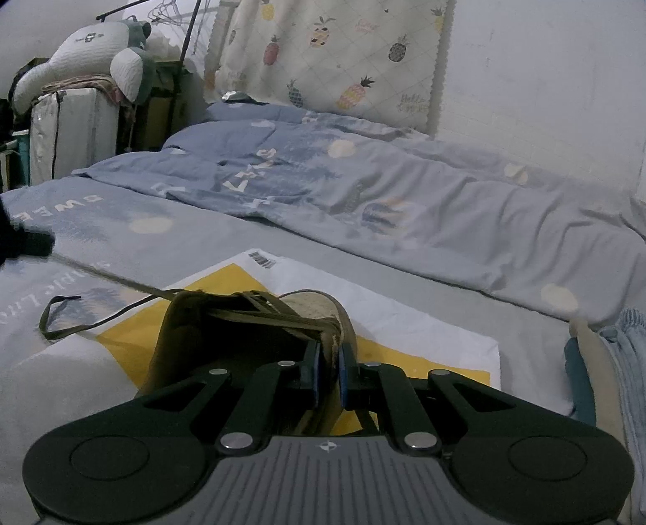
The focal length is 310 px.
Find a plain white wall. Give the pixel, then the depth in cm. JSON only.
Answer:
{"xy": [557, 76], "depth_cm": 83.6}

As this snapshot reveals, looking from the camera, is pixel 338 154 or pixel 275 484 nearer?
pixel 275 484

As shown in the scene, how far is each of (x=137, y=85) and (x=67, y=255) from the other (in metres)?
0.973

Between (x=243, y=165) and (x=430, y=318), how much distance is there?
708 millimetres

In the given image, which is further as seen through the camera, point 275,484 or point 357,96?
point 357,96

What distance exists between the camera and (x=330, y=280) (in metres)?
0.382

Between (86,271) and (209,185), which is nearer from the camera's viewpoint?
(86,271)

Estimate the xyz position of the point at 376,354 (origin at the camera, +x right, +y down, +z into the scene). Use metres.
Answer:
(0.052, 0.090, 0.292)

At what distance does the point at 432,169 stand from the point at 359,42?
2.454 feet

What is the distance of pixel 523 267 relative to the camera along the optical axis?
1.984 feet

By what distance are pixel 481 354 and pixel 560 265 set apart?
0.484 m

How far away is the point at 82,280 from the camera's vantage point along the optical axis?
11.53 inches

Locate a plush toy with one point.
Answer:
(89, 50)

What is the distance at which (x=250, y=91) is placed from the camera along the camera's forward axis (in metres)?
1.260

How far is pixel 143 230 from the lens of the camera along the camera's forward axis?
17.93 inches

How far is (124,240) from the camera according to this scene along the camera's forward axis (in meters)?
0.409

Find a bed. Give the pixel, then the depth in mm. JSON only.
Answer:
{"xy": [327, 255], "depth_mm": 509}

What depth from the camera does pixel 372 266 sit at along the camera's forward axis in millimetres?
510

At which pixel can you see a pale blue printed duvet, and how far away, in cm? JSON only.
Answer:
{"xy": [369, 193], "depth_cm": 73.2}

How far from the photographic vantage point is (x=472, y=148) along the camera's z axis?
0.969 meters

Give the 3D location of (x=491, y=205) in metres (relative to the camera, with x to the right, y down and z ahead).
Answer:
(0.421, -0.148, 0.696)

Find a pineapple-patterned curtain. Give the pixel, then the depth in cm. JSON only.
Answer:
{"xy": [327, 47], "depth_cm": 111.4}
